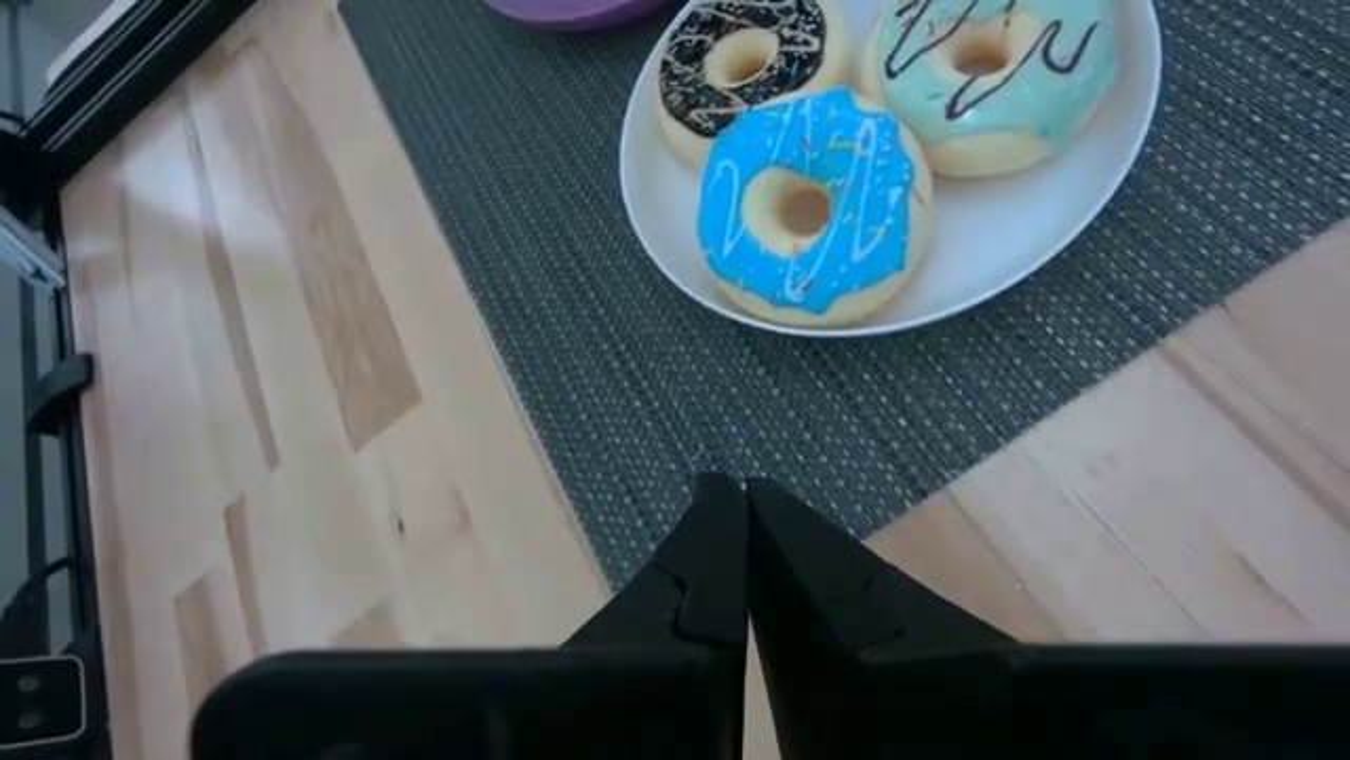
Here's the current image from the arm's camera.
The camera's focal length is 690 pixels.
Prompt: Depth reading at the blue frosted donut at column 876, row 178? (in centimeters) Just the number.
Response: 22.1

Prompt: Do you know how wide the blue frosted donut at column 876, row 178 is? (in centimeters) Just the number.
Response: 7.7

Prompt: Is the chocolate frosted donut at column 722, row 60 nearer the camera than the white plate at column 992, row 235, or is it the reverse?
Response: white plate

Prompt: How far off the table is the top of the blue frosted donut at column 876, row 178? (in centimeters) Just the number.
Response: 5.1

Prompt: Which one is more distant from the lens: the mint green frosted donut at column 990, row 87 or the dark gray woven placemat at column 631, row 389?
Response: dark gray woven placemat

